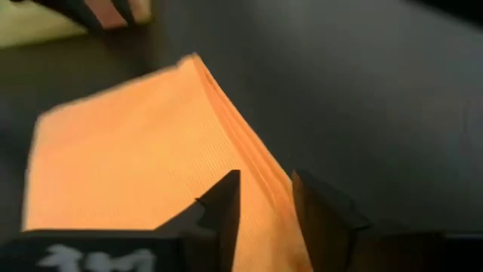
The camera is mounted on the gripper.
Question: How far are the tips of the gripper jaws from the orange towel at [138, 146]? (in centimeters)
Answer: 12.4 cm

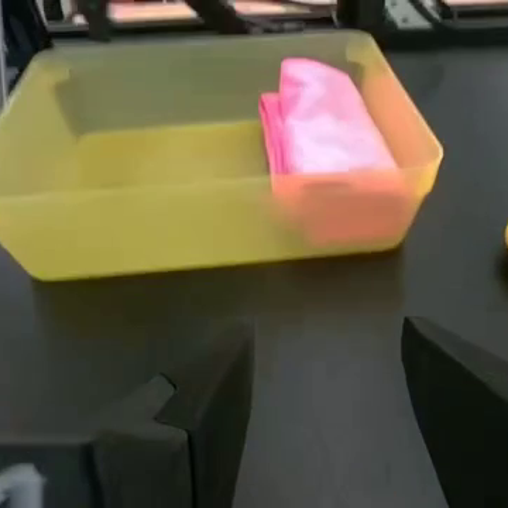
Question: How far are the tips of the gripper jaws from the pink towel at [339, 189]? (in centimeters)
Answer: 14.6 cm

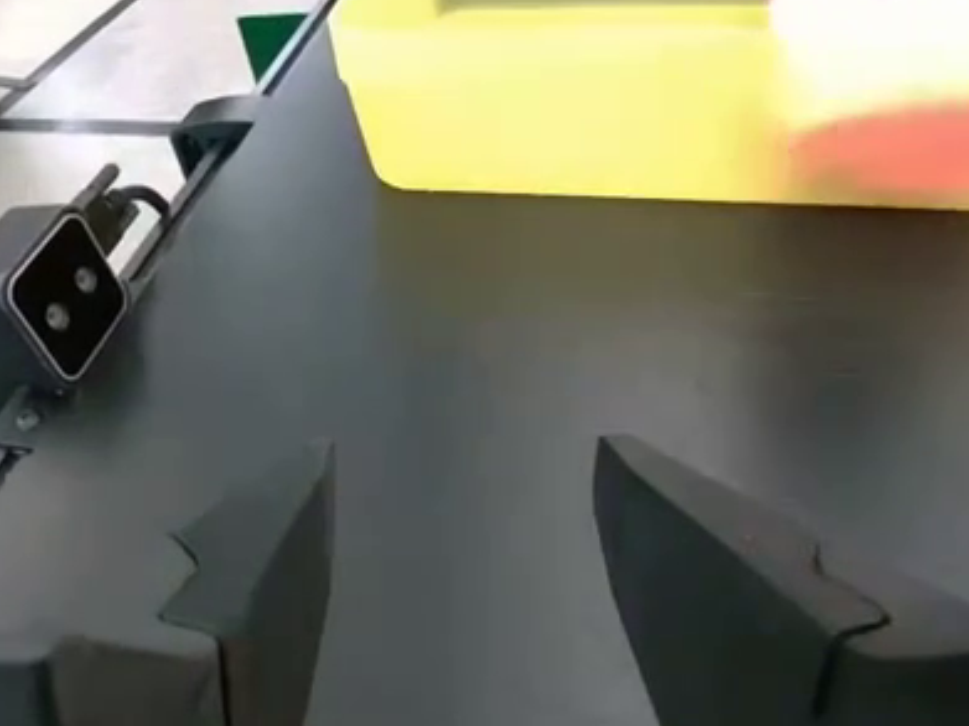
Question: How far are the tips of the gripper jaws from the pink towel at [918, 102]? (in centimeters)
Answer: 21.7 cm

